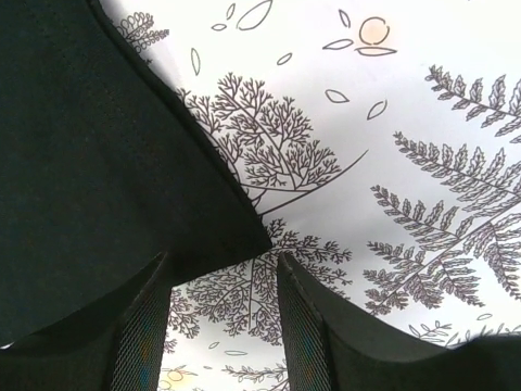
[request] What side-to-side motion aligns the claw with the table cover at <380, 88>?
[reply] Right 44 millimetres
[request] I need to know whether the black cloth at <45, 165> is less than 50 millimetres from the hand's fingertips. True or false?
[reply] False
